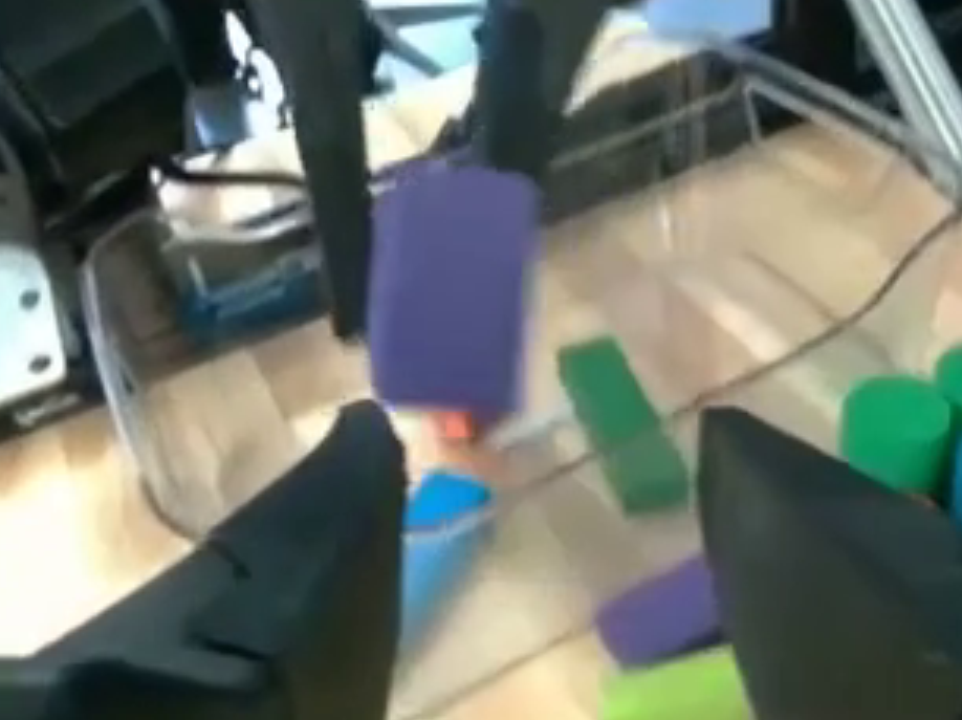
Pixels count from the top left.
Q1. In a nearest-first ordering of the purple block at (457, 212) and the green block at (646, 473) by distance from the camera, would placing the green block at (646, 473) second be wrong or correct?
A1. correct

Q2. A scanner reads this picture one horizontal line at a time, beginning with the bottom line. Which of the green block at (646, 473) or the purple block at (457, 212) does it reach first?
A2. the green block

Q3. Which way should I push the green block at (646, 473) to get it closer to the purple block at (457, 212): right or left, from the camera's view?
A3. left

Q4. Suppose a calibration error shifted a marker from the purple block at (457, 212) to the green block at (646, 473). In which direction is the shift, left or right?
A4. right

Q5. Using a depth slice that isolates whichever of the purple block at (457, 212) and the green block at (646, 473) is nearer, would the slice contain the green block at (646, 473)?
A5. no

